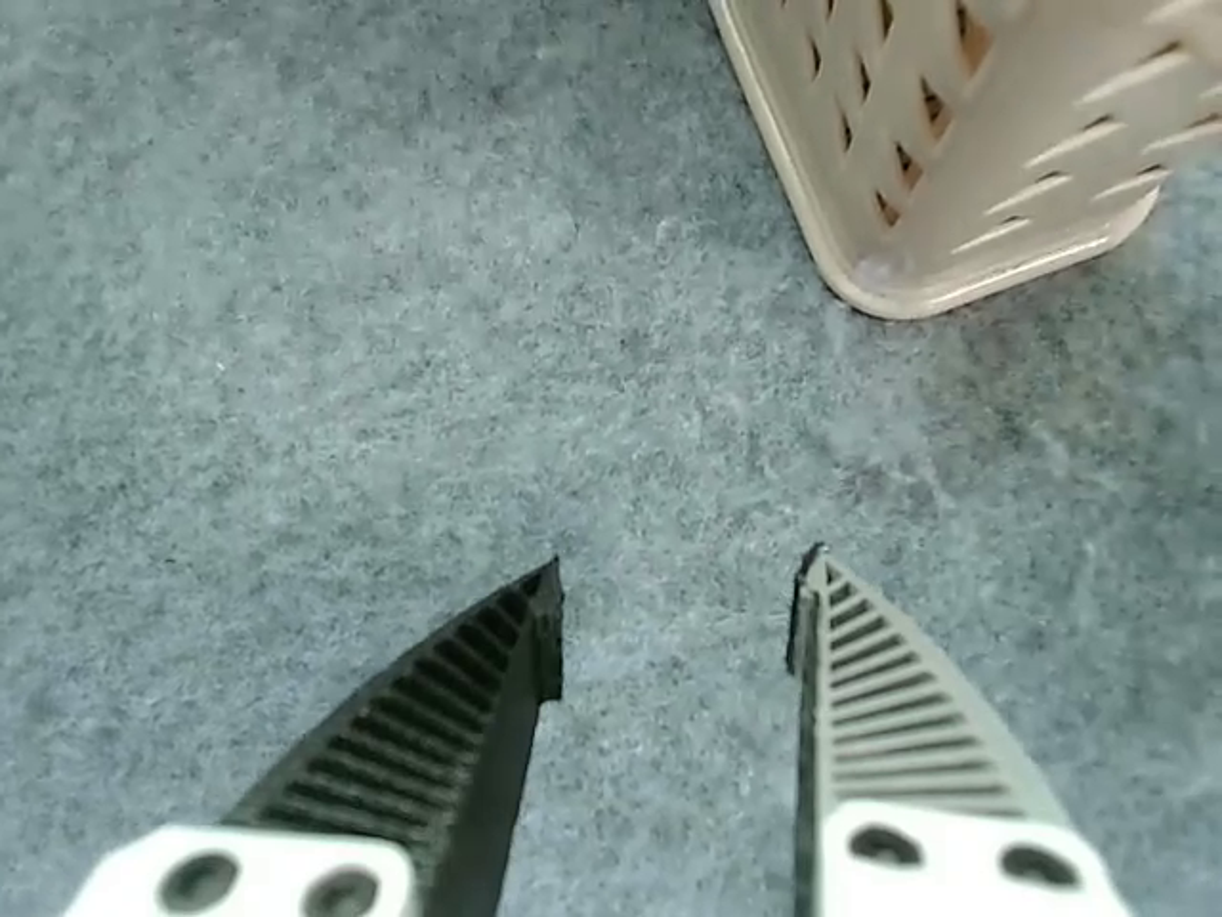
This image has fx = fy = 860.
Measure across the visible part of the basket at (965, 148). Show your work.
Actual size ≈ 7.3 cm
Edge pixels: (774, 159), (1182, 159)
Size in the image = 1182 − 774 = 408 px
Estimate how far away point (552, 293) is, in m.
0.183
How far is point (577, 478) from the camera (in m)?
0.176
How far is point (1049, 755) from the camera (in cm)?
15.9
